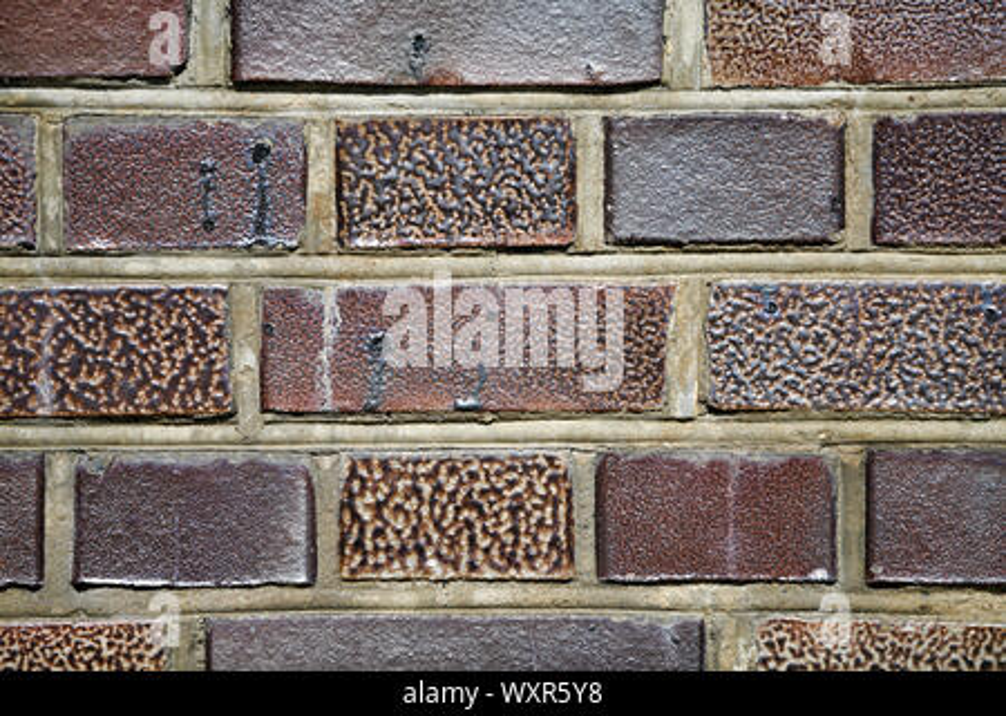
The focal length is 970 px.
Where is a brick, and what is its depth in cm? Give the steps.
Pixel: (454, 643)
Endpoints: (209, 643), (700, 643)
Apparent size = 700 - 209 = 491 px
Physical size ≈ 24.0 cm
Distance from the camera = focal length * physical size / apparent size = 970 * 24.0 / 491 = 47.4 cm
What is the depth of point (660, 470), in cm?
47.1
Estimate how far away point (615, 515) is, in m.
0.472
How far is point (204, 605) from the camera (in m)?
0.475
